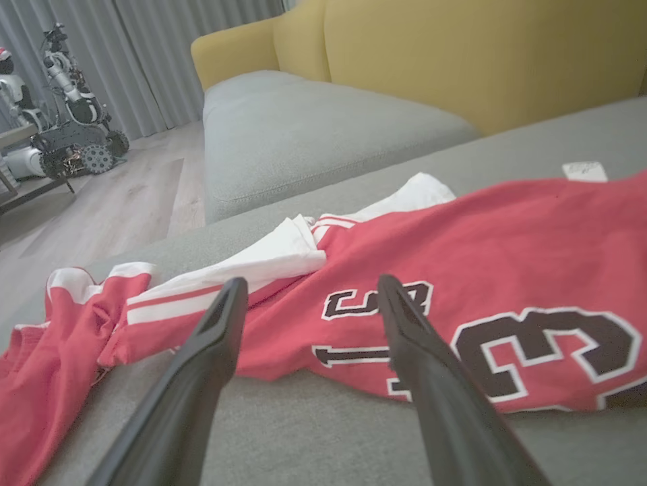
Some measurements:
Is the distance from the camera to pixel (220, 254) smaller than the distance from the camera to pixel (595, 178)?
no

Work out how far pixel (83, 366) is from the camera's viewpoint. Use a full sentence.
The range from the camera to pixel (83, 366) is 202mm.

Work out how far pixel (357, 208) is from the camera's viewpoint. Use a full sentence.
In this image, the depth of pixel (357, 208) is roughly 351mm.

